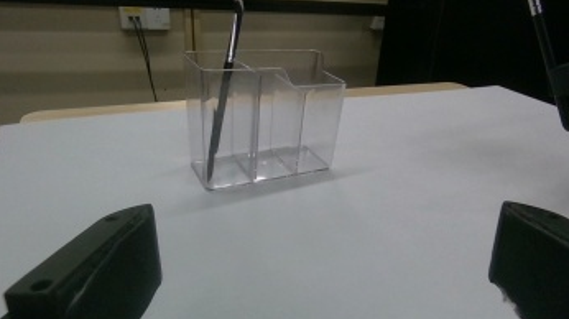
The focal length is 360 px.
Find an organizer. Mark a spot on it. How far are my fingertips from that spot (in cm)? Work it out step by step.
Where the fingertips would meet: at (320, 217), depth ≈ 11.4 cm
Organizer: at (280, 120), depth ≈ 29.4 cm
Forward = object depth - fingertip depth = 29.4 - 11.4 = 18.0 cm
Right of the fingertips ≈ -1.8 cm
Down from the fingertips ≈ -6.8 cm
Distance = √(forward² + right² + down²) = √(18.0² + (-1.8)² + (-6.8)²) = 19.3 cm
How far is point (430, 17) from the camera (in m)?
1.418
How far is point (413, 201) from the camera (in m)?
0.319
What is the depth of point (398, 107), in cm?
53.6
